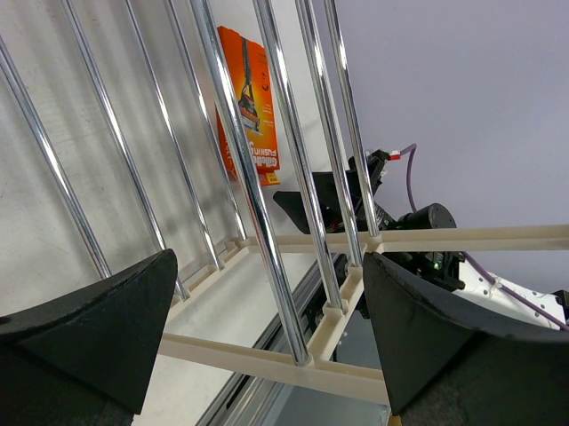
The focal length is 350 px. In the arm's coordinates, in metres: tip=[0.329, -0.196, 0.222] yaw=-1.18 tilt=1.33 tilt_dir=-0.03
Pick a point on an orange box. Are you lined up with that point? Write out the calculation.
Orange box: at (245, 57)
Going straight down, the gripper lands at: (38, 266)
Offset right in the picture ~ 0.188 m
Offset up in the picture ~ 0.281 m
Picture right, in the arm's axes = (cos(yaw), sin(yaw)) = (cos(-1.18), sin(-1.18)) = (0.381, -0.925)
Picture up, in the arm's axes = (-sin(yaw), cos(yaw)) = (0.925, 0.381)
Move = offset right * picture right + offset up * picture up = 0.188 * (0.381, -0.925) + 0.281 * (0.925, 0.381) = (0.332, -0.067) m
Target = tip + move = (0.329, -0.196) + (0.332, -0.067) = (0.661, -0.263) m
Distance to move = sqrt(0.332**2 + (-0.067)**2) = 0.339 m
Lined up (within 0.02 m)? 0.339 >= 0.02, so no
